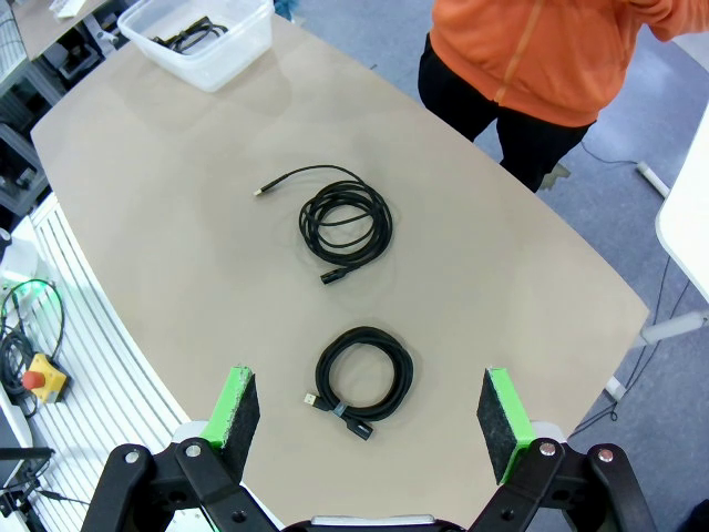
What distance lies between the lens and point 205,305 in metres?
0.552

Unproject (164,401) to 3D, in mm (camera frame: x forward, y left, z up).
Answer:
(653, 352, -230)

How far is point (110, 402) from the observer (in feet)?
2.152

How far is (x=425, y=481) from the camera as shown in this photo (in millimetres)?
470

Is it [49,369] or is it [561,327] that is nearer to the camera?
[561,327]

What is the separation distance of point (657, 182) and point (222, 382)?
1.985 meters

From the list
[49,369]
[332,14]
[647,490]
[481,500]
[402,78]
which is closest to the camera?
[481,500]

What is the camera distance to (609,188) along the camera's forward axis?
5.080ft

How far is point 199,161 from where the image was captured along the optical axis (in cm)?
62.6

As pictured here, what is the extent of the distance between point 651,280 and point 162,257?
1790 millimetres

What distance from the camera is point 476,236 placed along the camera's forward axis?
56.5 cm

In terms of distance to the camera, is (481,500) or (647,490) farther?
(647,490)

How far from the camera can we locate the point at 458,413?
495 millimetres

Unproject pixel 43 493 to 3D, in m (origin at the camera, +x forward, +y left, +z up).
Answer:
(0.589, 0.690, -0.479)

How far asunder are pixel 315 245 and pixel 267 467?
311 mm

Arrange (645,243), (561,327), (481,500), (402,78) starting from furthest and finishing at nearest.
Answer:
(402,78) → (645,243) → (561,327) → (481,500)

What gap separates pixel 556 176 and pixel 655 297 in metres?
0.688

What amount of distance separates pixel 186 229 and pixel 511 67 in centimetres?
60.6

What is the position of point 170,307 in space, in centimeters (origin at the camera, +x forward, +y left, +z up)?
(55.3, 27.8, -4.7)

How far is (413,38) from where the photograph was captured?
1884mm

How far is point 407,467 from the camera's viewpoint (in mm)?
478

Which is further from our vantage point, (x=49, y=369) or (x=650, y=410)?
(x=650, y=410)

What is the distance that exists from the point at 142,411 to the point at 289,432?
0.352 meters
